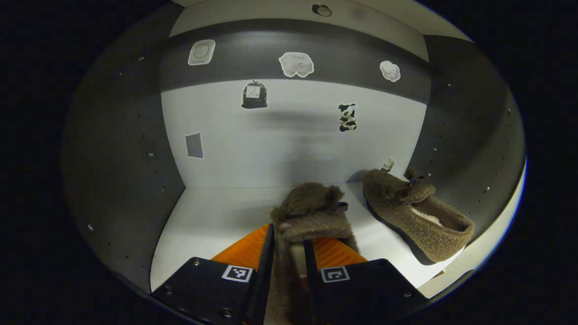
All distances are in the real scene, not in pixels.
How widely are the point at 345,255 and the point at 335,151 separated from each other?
203mm

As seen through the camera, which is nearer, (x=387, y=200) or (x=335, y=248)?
(x=335, y=248)

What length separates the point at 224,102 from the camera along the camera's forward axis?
0.193 meters

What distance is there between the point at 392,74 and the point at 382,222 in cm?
28.0

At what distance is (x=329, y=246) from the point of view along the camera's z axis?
3.93 inches

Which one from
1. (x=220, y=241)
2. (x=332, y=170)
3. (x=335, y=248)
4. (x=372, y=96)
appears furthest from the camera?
(x=332, y=170)

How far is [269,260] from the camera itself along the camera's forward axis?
89 mm

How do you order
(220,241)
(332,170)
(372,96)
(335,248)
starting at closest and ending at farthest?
(335,248) < (220,241) < (372,96) < (332,170)

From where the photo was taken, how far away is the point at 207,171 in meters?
0.251

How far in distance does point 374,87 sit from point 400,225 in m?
0.243

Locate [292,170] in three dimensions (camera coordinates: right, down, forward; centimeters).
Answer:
(0.6, 1.5, 26.9)

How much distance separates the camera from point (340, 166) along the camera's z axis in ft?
0.913

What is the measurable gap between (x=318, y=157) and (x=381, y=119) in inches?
5.49

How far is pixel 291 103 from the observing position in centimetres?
20.7

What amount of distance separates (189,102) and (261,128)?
0.122 m

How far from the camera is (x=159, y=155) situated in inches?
7.02

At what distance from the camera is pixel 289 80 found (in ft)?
0.614

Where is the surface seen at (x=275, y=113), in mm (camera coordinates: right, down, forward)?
(-19, -78, 212)

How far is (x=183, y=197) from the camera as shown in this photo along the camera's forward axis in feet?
0.768

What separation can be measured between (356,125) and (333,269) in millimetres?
236

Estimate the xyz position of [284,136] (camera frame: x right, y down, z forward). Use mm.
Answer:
(-6, -44, 234)

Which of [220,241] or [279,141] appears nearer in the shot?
[220,241]
